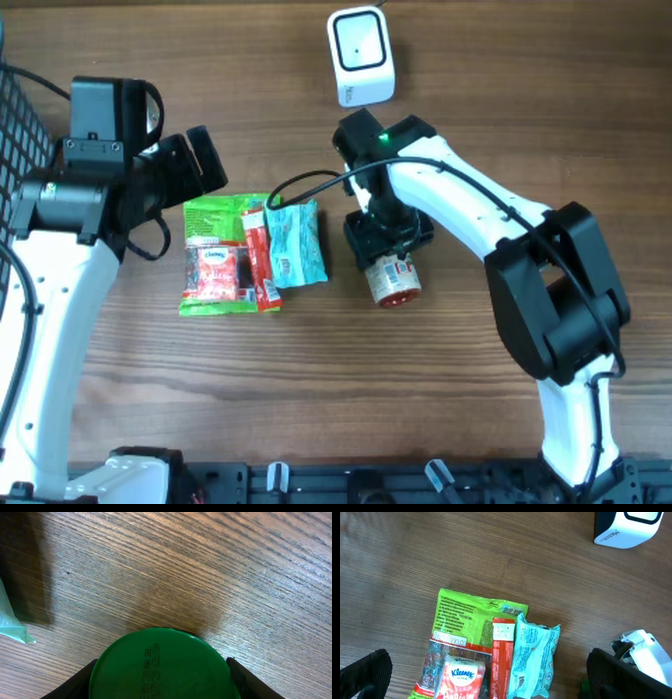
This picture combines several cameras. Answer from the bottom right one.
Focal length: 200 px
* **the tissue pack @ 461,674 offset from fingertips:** 3.5 cm left, then 12.7 cm down, then 10.0 cm forward
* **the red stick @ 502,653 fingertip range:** 19.5 cm
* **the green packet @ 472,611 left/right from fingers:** 2.6 cm left
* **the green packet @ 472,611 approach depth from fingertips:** 17.4 cm
